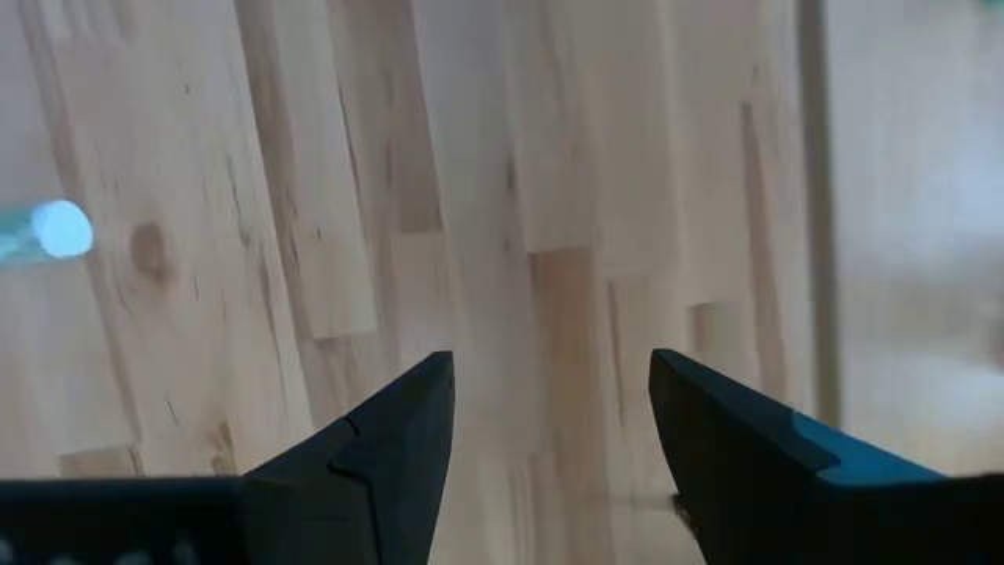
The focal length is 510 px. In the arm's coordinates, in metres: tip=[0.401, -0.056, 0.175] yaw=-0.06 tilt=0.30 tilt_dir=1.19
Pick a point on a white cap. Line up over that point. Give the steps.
White cap: pixel (60, 225)
Spot straight below the gripper: (500, 293)
Gap right in the image ≈ -0.211 m
Gap up in the image ≈ 0.036 m
Image right, in the arm's axes = (cos(yaw), sin(yaw)) = (cos(-0.06), sin(-0.06)) = (0.998, -0.060)
Image up, in the arm's axes = (-sin(yaw), cos(yaw)) = (0.060, 0.998)
Move = gap right × image right + gap up × image up = -0.211 × (0.998, -0.060) + 0.036 × (0.060, 0.998) = (-0.208, 0.049) m
Goal = tip + move = (0.401, -0.056) + (-0.208, 0.049) = (0.193, -0.007) m
Distance to move = √((-0.208)² + 0.049²) = 0.214 m
Already lined up (within 0.02 m)? 0.214 ≥ 0.02, so no
